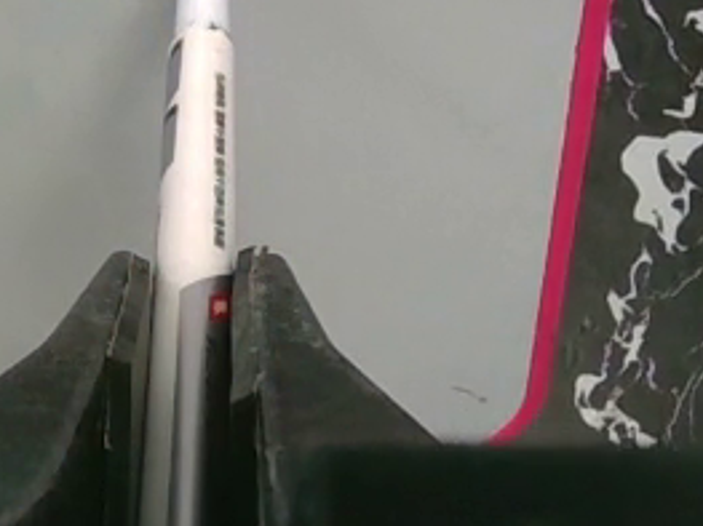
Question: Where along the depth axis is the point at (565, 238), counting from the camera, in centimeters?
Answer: The camera is 28.1 centimeters from the point at (565, 238).

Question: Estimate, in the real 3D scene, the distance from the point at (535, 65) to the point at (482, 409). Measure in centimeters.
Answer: Around 11.8 centimeters.

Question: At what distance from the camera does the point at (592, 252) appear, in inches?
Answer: Looks like 15.1 inches.

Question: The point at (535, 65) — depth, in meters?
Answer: It's about 0.236 meters away.

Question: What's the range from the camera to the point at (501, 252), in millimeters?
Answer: 276 millimeters or so.

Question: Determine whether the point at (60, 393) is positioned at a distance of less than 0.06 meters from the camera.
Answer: no

